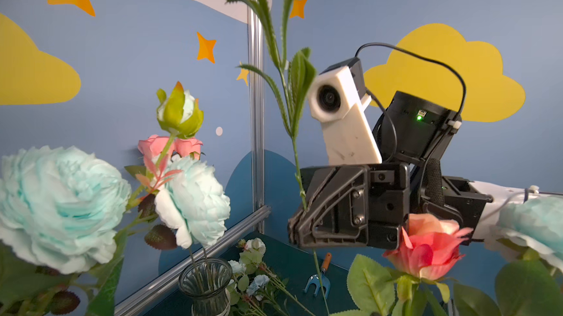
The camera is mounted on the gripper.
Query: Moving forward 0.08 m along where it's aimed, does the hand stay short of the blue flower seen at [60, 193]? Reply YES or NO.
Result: NO
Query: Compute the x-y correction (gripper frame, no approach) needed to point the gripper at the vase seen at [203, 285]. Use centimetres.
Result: To center the vase seen at [203, 285] on the tool axis, the gripper moves 18.4 cm to the left and 25.0 cm down.
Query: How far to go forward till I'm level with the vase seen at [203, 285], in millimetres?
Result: Around 233 mm forward.
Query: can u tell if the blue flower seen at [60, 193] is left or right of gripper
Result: Left for the blue flower seen at [60, 193].
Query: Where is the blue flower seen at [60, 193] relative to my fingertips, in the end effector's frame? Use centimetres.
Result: The gripper should go 12.7 cm to the left, 3.5 cm up and 4.0 cm forward.
